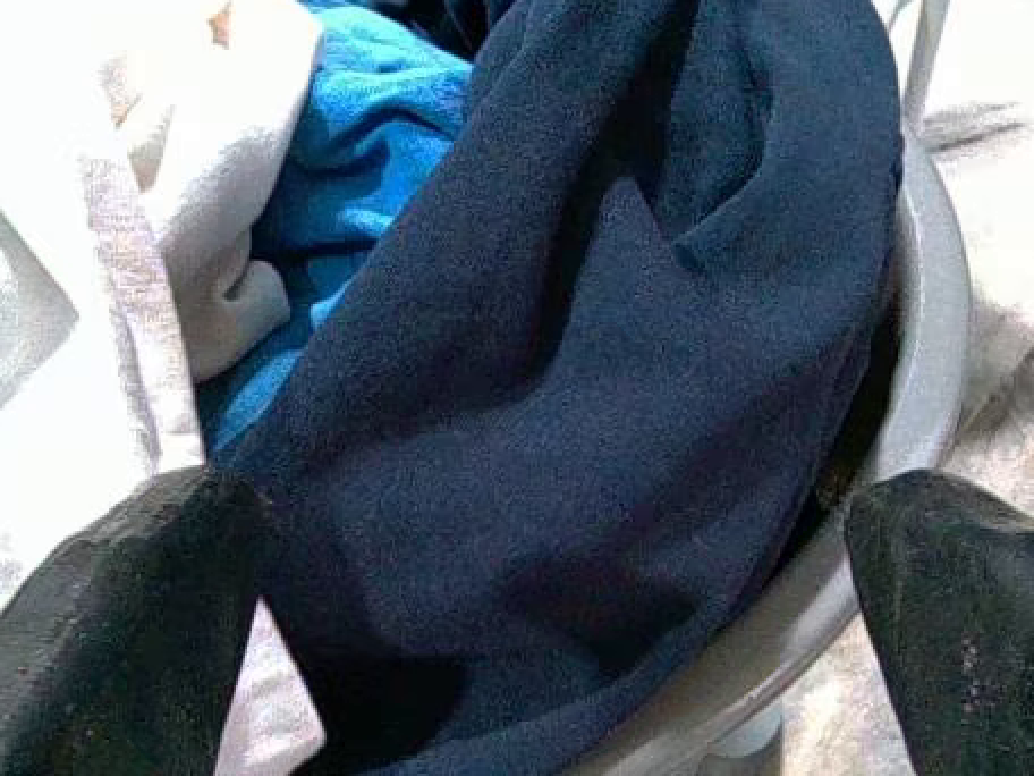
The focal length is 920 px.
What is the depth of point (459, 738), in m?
0.148
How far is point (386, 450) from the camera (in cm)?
14.3
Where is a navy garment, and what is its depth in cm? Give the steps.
Position in the image: (549, 439)
Edges: (354, 281), (784, 539)
Size in pixels = √((784 - 354)² + (539 - 281)²) = 501 px
Physical size ≈ 8.3 cm
Depth = focal length · physical size / size in pixels = 920 · 8.3 / 501 = 15.2 cm
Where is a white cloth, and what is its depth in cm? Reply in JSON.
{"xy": [44, 135], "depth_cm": 13.0}
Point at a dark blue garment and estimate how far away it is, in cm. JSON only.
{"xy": [377, 128], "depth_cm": 16.7}
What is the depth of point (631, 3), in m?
0.159
